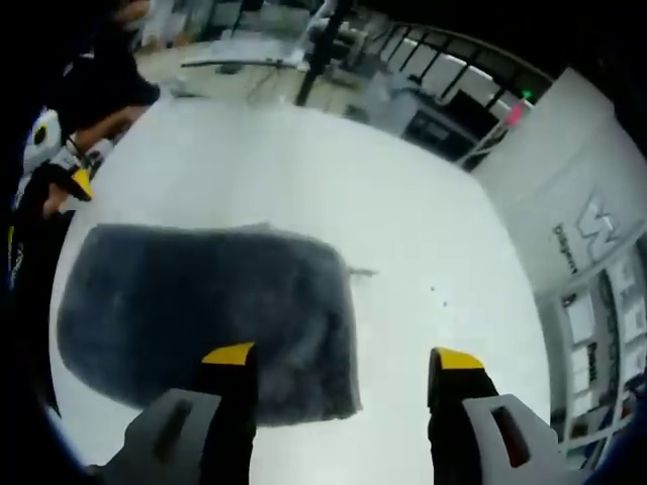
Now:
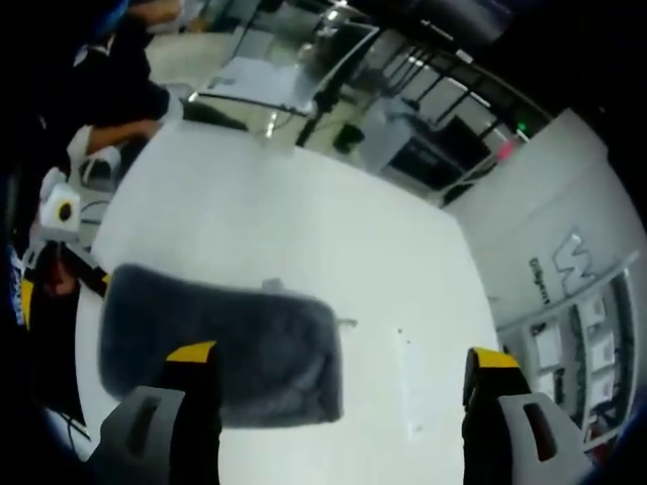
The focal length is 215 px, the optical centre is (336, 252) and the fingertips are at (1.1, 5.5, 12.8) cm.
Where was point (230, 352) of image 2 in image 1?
[207, 311]
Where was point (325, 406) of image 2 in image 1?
[332, 395]
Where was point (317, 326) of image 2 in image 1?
[315, 271]
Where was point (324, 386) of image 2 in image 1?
[328, 363]
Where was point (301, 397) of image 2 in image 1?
[295, 381]
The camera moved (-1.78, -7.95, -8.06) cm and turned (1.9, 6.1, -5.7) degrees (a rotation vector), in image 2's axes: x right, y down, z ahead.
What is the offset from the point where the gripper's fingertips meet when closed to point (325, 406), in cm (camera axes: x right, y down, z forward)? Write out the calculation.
Same point in image 1: (332, 395)
Lens distortion: large, but it has little effect on this depth
Without the rotation = (332, 395) rotated by (-1.9, -6.1, 5.7) degrees = (294, 405)
Shift in x = 294 - 325 = -31 px
Pixels from centre = 294 - 336 = -42 px
Depth = (focal length * move right - pixels from centre * move ahead) / shift = (215 * (-1.78) - (-42) * (-8.06)) / (-31) = (-382.7 - 338.52) / (-31) = -721.22 / (-31) = 23.3 cm
Right of the camera ~ -1.5 cm
Down from the camera ~ 20.7 cm
Offset = (right, down, depth) - fingertips = (-1.5, 20.7, 23.3) - (1.1, 5.5, 12.8) = (-2.6, 15.2, 10.5) cm
Between the fingers? no
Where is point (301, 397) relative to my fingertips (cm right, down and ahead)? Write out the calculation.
Same point in image 1: (295, 381)
Lens distortion: large, but it has little effect on this depth
Without the rotation = (295, 381) rotated by (-1.9, -6.1, 5.7) degrees = (256, 389)
Shift in x = 256 - 301 = -45 px
Pixels from centre = 256 - 336 = -80 px
Depth = (focal length * move right - pixels from centre * move ahead) / shift = (215 * (-1.78) - (-80) * (-8.06)) / (-45) = (-382.7 - 644.8) / (-45) = -1027.5 / (-45) = 22.8 cm
Right of the camera ~ -4.5 cm
Down from the camera ~ 18.7 cm
Offset = (right, down, depth) - fingertips = (-4.5, 18.7, 22.8) - (1.1, 5.5, 12.8) = (-5.6, 13.2, 10.0) cm
Between the fingers? no
